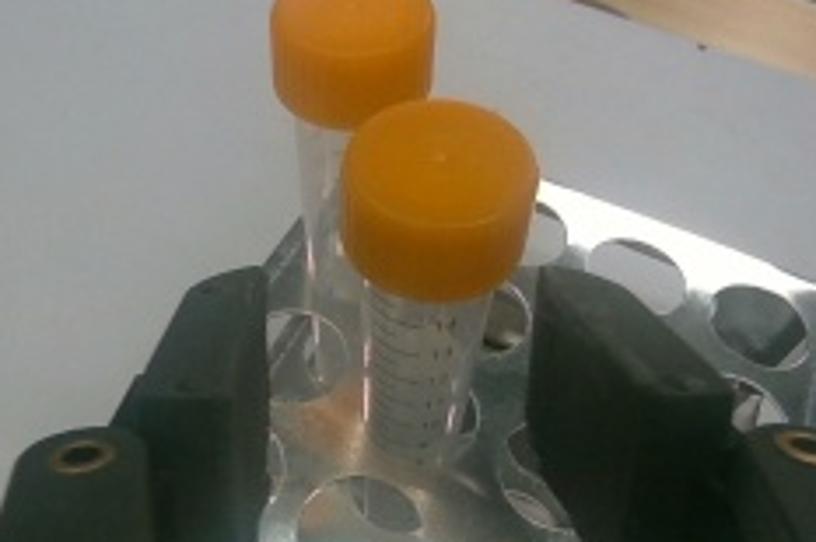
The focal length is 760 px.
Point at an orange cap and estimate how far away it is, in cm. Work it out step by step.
Location: (355, 15)
Edges: (274, 47), (432, 47)
Size in the image = 432 − 274 = 158 px
Physical size ≈ 1.9 cm
Distance = focal length × physical size / size in the image = 760 × 1.9 / 158 = 9.1 cm
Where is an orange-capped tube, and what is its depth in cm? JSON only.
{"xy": [443, 162], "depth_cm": 7.8}
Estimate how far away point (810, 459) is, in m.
0.07
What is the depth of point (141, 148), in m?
0.26
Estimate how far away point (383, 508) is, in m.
0.11
